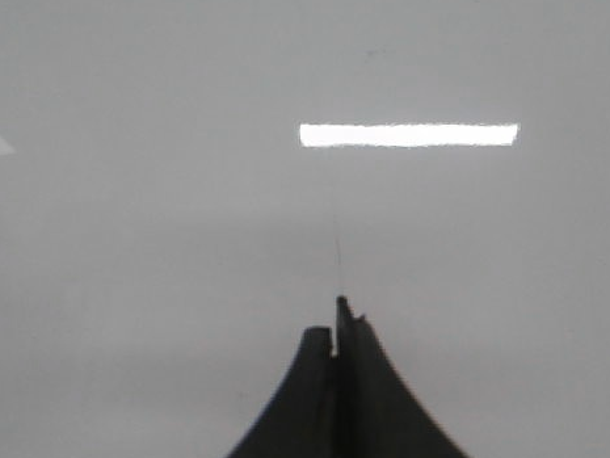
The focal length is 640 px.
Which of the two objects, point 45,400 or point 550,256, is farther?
point 45,400

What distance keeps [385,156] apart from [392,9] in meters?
0.070

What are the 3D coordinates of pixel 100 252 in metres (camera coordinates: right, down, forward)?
(-0.102, 0.012, 0.329)

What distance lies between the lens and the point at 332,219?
0.317 m

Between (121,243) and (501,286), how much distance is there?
18.9 cm

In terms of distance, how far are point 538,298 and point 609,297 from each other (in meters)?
0.033

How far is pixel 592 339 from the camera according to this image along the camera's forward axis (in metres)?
0.312

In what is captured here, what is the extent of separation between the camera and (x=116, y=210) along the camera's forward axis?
0.326m

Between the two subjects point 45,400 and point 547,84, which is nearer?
point 547,84

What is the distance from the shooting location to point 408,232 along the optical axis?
1.032 feet

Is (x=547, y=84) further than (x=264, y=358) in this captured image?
No

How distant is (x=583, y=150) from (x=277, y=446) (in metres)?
0.271

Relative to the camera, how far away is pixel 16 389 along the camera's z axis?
34.0cm

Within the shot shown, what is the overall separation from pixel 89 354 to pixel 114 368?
14 millimetres

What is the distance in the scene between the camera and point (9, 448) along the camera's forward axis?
34.4cm

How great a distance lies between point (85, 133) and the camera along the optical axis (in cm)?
32.3

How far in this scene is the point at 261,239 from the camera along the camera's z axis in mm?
321

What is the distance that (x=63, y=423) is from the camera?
34.0cm

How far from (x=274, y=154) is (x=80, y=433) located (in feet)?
0.567

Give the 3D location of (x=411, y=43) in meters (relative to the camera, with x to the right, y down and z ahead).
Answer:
(0.051, -0.089, 0.305)

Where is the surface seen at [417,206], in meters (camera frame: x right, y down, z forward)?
(0.055, -0.011, 0.313)
